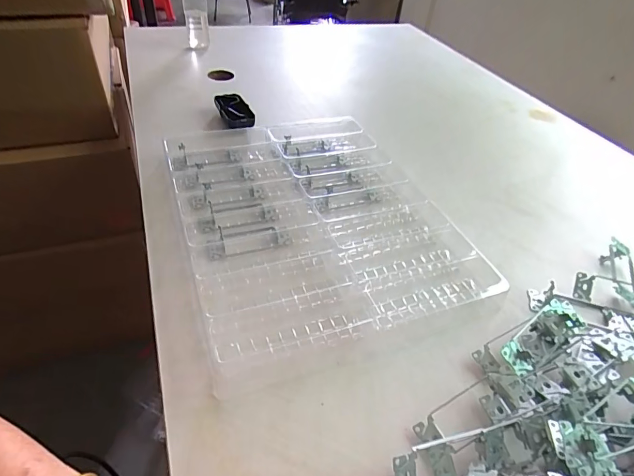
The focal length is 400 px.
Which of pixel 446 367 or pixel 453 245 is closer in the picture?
pixel 446 367

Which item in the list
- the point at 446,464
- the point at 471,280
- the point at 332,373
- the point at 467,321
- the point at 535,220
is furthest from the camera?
the point at 535,220

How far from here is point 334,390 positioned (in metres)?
0.377

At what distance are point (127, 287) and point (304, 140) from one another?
63.1 cm

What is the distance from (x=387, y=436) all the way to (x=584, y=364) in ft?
0.679

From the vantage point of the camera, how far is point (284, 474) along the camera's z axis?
1.057 ft

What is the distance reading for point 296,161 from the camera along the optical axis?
2.041ft

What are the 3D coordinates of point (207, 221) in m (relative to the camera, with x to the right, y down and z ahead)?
(-0.143, -0.021, 0.517)

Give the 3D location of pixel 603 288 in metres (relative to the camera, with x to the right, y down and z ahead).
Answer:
(0.348, 0.061, 0.481)

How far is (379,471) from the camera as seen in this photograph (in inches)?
12.94

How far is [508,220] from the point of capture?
0.580 m

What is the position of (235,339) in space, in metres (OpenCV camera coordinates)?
(-0.083, 0.103, 0.404)

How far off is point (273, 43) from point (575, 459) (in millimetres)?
986

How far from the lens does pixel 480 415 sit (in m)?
0.372

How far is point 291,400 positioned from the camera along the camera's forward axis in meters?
0.365

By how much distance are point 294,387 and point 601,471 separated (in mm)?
250

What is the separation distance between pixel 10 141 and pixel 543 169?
943 millimetres

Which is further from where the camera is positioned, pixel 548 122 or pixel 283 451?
pixel 548 122

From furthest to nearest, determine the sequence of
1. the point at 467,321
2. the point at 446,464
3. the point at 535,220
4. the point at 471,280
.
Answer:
the point at 535,220, the point at 471,280, the point at 467,321, the point at 446,464

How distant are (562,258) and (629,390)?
0.218 m

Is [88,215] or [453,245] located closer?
[453,245]

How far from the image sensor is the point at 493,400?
1.221ft

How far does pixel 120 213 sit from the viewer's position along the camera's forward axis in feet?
2.834
